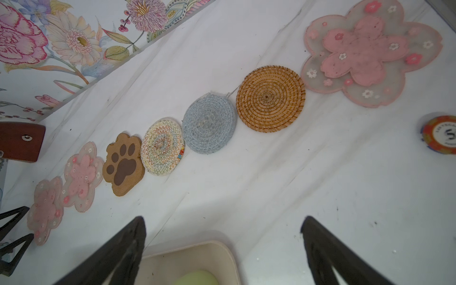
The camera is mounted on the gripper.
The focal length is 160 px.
(1) Looking at the picture, what's the actual width of the rattan coaster at column 271, row 94? Answer in a sentence.
Solution: The rattan coaster at column 271, row 94 has a width of 0.106 m.
(2) Next, the distance between the flower coaster at column 364, row 48 and the pink flower at column 148, row 11. Answer in a sentence.
Solution: The estimated distance from the pink flower at column 148, row 11 to the flower coaster at column 364, row 48 is 0.440 m.
(3) Estimate the distance between the camera and the flower coaster at column 364, row 48. Answer in a sentence.
Solution: The flower coaster at column 364, row 48 is at a depth of 0.223 m.
